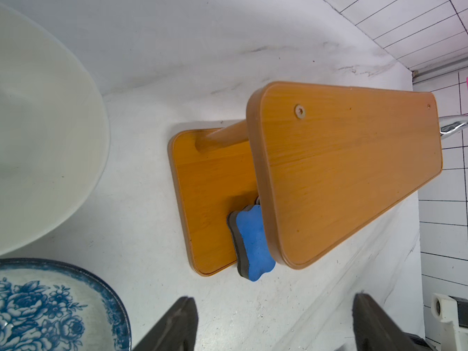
From the wrist camera view, how far is the blue-patterned bowl at pixel (19, 319) from the fingertips? -> 17.1cm
What's the along-axis gap between the gripper tips and the white bowl at pixel (14, 126)? -> 9.2cm
How much should the claw move across and up or down to aim at the white bowl at pixel (14, 126)? -> 17.0cm left, then 4.1cm up
